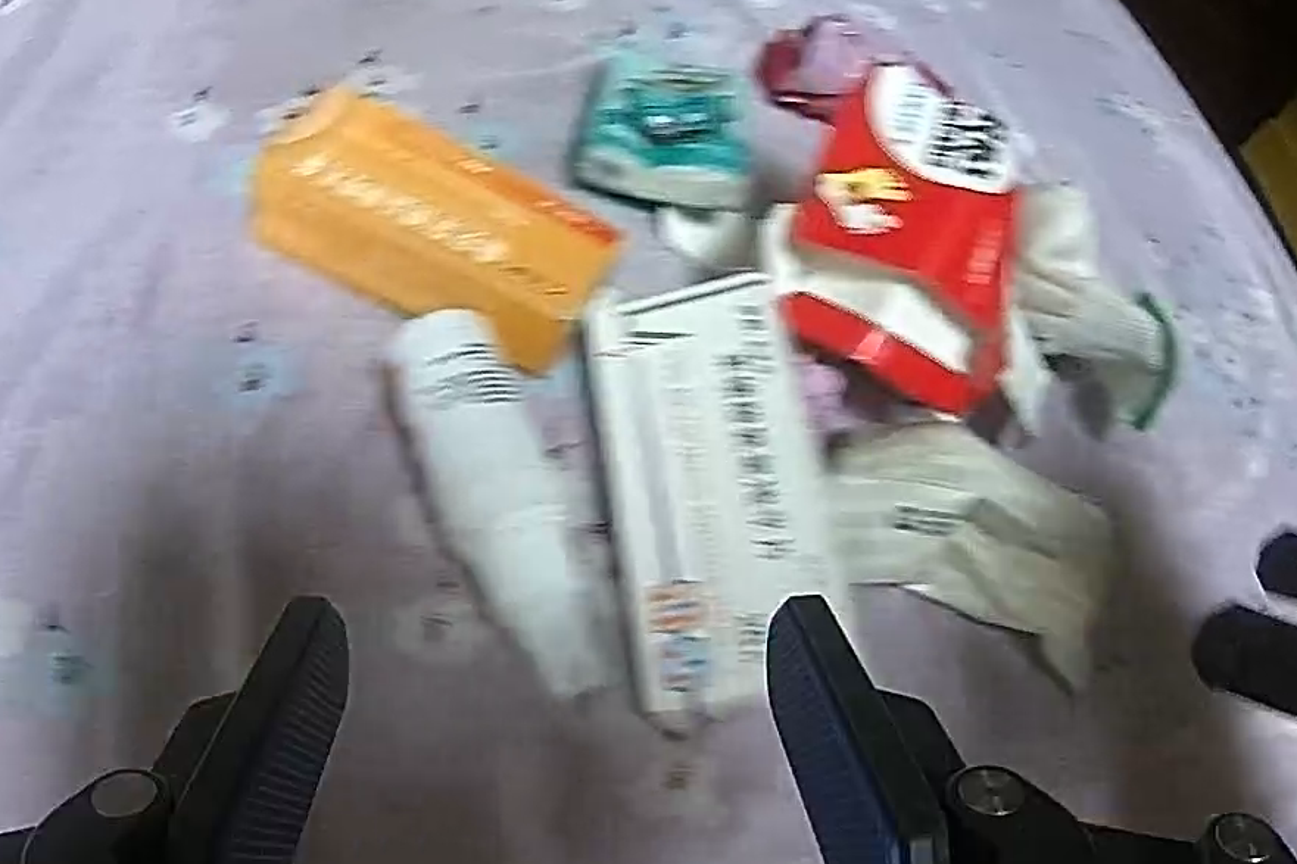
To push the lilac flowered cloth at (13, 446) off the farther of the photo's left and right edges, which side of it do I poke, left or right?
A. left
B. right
A
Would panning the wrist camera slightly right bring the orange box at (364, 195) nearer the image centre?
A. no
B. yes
A
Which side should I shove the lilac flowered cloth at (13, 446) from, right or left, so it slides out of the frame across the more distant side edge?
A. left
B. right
A
